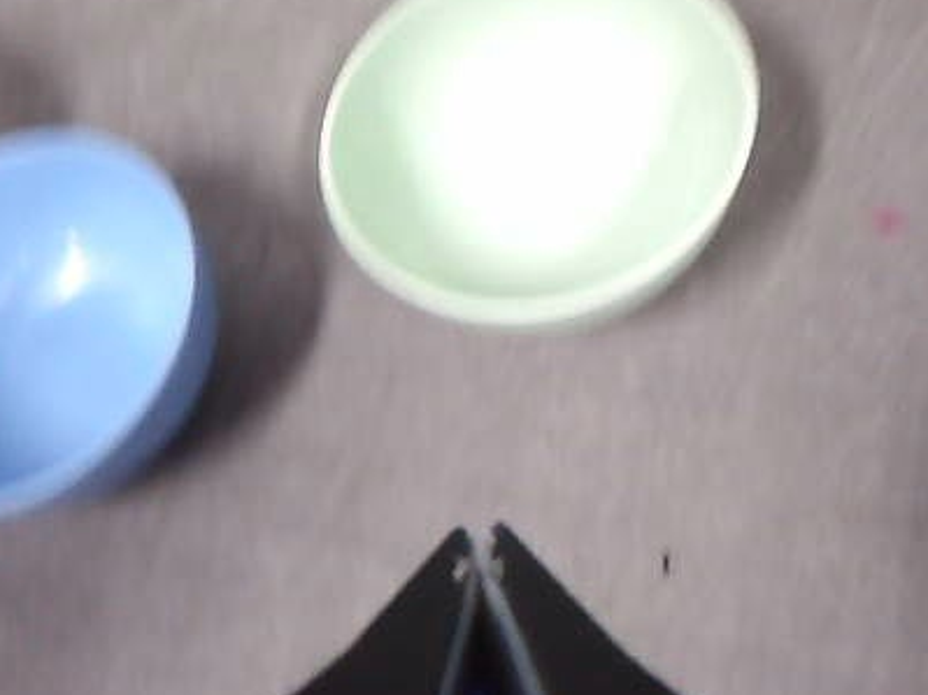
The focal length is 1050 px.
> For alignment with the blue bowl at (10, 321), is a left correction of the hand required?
Yes
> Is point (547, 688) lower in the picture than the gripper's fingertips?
Yes
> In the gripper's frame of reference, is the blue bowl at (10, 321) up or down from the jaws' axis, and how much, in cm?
Down by 6.3 centimetres
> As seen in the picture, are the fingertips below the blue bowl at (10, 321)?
Yes
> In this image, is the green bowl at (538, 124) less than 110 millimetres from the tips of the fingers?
No
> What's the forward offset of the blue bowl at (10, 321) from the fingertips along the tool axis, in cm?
About 26.6 centimetres
